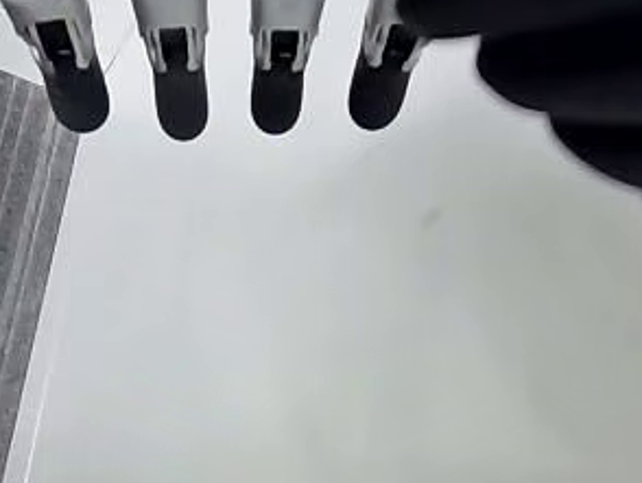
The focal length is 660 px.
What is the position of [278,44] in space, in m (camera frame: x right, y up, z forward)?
(-0.010, 0.043, 0.142)

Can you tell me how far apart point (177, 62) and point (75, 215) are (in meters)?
0.498

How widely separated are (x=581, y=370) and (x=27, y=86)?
26.47 inches

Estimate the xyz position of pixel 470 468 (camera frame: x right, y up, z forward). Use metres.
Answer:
(0.035, -0.054, 0.164)

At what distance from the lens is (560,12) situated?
0.063 m

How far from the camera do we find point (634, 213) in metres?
0.151

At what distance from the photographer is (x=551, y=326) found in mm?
158

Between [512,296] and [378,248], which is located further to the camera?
[378,248]

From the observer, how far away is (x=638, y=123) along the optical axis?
2.68 inches

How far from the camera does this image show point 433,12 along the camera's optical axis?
0.242ft

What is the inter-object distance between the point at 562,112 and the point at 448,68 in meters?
0.145

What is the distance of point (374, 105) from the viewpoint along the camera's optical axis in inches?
5.73

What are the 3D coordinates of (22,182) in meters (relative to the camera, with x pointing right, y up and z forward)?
(-0.305, 0.061, 0.649)

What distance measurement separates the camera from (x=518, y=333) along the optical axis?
0.164 m

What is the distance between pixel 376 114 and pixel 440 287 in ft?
0.199

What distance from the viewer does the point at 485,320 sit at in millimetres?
172

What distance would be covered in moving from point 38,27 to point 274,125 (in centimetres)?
5.8

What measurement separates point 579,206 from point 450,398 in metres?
0.057

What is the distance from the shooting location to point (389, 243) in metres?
0.210
